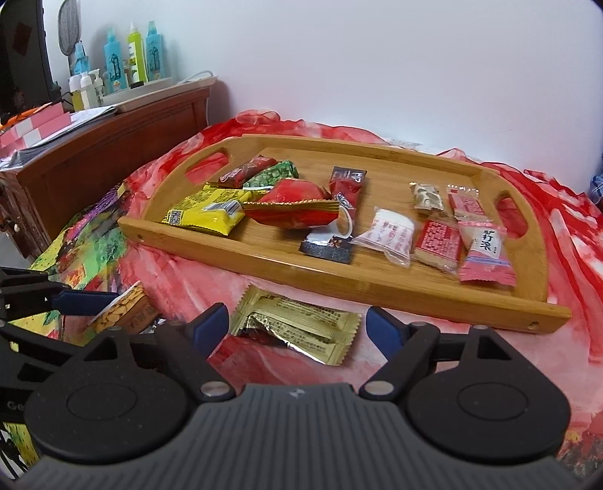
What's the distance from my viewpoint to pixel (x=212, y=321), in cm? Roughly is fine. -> Roughly 11 cm from the viewpoint.
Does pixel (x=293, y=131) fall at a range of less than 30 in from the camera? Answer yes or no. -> Yes.
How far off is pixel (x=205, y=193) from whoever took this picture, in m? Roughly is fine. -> Around 0.27 m.
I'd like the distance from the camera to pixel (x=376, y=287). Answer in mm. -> It's roughly 165 mm from the lens.
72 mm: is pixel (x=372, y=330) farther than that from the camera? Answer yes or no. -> Yes.
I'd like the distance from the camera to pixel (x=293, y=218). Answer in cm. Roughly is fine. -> Looks like 20 cm.
